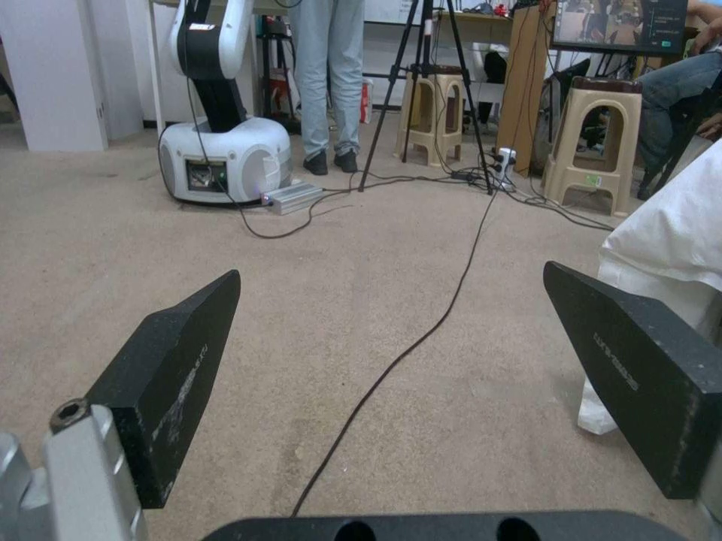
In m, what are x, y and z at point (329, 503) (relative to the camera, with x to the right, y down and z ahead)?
(-0.051, 0.268, 0.554)

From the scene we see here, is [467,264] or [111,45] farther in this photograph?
[111,45]

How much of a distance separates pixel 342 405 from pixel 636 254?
558 millimetres

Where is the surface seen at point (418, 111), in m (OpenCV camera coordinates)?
(0.361, -0.776, 2.352)

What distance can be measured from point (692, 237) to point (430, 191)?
1308 millimetres

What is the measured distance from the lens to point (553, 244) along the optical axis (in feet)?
4.508

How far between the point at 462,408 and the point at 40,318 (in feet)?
3.248

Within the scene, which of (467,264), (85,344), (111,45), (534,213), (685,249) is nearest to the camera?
(685,249)

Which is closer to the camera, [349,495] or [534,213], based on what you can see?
[349,495]

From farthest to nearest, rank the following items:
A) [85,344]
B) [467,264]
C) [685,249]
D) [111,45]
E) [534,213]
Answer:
[111,45]
[534,213]
[467,264]
[85,344]
[685,249]

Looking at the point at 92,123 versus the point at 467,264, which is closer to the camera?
the point at 467,264

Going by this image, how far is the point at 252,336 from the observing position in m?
0.863

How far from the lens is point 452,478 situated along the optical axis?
0.601 metres

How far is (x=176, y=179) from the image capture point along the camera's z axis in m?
1.462

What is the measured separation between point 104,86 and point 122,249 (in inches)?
62.13

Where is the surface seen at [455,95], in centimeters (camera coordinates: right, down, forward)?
(59.0, -84.0, 231.2)

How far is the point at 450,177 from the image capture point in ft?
6.607

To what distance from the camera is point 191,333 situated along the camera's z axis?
0.311ft

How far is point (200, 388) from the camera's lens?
0.098 meters

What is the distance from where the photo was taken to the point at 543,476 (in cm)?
61.2

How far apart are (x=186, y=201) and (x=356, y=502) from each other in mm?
1311

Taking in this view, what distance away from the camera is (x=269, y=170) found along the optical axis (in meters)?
1.529

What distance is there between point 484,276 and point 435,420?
0.563 m
